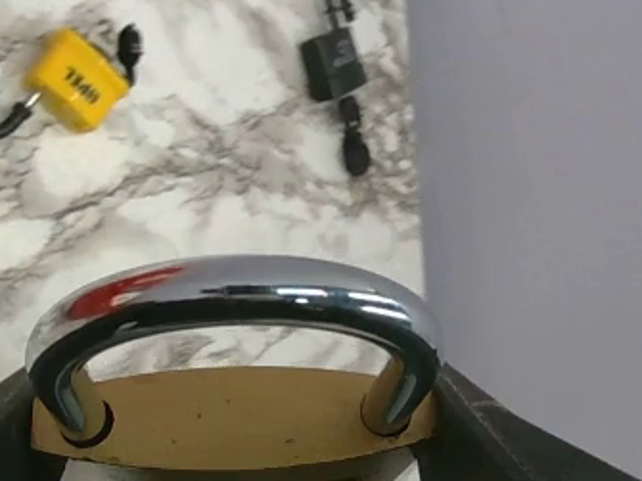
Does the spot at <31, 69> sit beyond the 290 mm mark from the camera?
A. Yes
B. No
A
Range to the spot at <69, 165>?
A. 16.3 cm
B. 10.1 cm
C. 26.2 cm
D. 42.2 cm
D
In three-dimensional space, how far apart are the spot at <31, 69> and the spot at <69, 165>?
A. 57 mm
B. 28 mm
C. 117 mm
A
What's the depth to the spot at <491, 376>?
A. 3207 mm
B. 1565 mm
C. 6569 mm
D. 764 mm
D
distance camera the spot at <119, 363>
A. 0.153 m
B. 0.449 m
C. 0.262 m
B
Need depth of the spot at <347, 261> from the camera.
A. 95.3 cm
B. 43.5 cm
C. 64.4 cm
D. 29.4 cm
C
